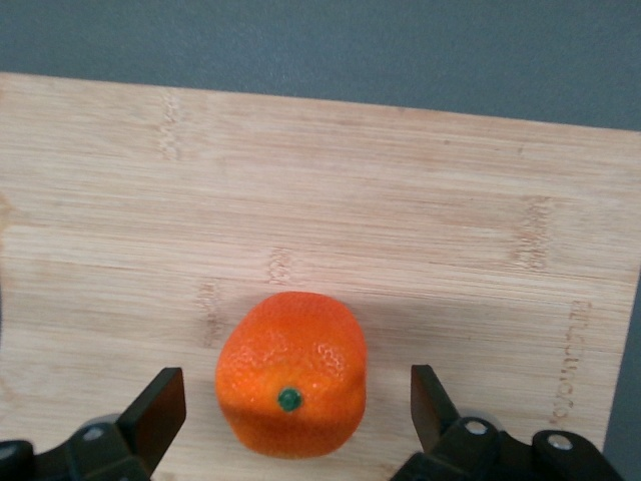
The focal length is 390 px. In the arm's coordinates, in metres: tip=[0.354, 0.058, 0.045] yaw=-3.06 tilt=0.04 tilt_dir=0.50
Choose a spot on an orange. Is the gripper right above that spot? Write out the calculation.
Orange: at (290, 370)
Going straight down, the gripper lands at: (299, 391)
Offset right in the image ≈ -0.001 m
Offset up in the image ≈ 0.017 m
Image right, in the arm's axes = (cos(yaw), sin(yaw)) = (cos(-3.06), sin(-3.06)) = (-0.997, -0.082)
Image up, in the arm's axes = (-sin(yaw), cos(yaw)) = (0.082, -0.997)
Move = offset right * image right + offset up * image up = -0.001 * (-0.997, -0.082) + 0.017 * (0.082, -0.997) = (0.002, -0.017) m
Target = tip + move = (0.354, 0.058) + (0.002, -0.017) = (0.356, 0.041) m
Distance to move = sqrt(0.002^2 + (-0.017)^2) = 0.017 m
Lined up (within 0.02 m)? 0.017 < 0.02, so yes
